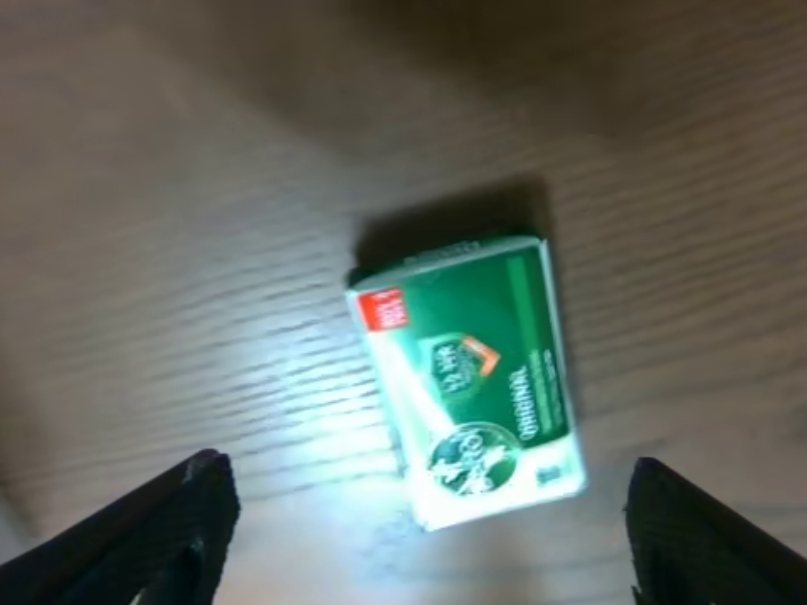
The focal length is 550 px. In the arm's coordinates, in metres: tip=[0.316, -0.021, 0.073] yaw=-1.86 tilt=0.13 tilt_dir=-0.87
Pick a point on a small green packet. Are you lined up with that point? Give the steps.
Small green packet: at (469, 387)
Going straight down, the gripper lands at: (409, 356)
Offset right in the picture ≈ 0.016 m
Offset up in the picture ≈ -0.010 m
Picture right, in the arm's axes = (cos(yaw), sin(yaw)) = (cos(-1.86), sin(-1.86)) = (-0.285, -0.958)
Picture up, in the arm's axes = (-sin(yaw), cos(yaw)) = (0.958, -0.285)
Move = offset right · picture right + offset up · picture up = 0.016 · (-0.285, -0.958) + (-0.010) · (0.958, -0.285) = (-0.014, -0.012) m
Target = tip + move = (0.316, -0.021) + (-0.014, -0.012) = (0.302, -0.033) m
Distance to move = √((-0.014)² + (-0.012)²) = 0.018 m
Lined up (within 0.02 m)? 0.018 < 0.02, so yes
